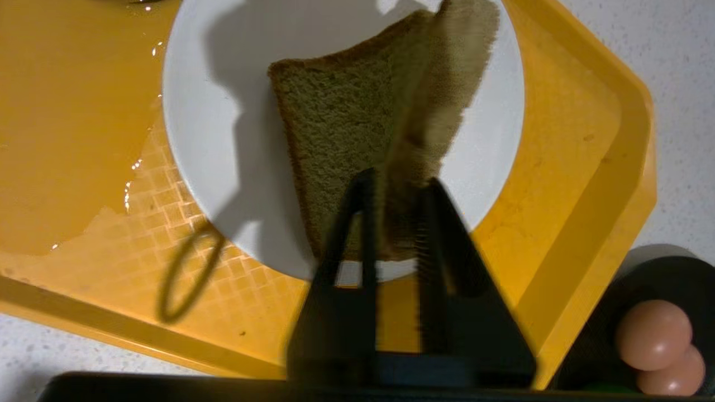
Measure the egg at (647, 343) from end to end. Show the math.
True size ≈ 5.6 cm
Endpoints: (631, 366), (675, 305)
Apparent size = √((675 - 631)² + (366 - 305)²) = 75 px
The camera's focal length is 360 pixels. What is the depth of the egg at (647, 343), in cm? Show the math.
Distance = focal length · true size / apparent size = 360 · 5.6 / 75 = 26.9 cm
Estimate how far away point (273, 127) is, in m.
0.179
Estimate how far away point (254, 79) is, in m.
0.172
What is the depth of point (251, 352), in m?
0.215
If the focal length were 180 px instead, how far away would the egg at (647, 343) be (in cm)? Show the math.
Distance = focal length · true size / apparent size = 180 · 5.6 / 75 = 13.4 cm
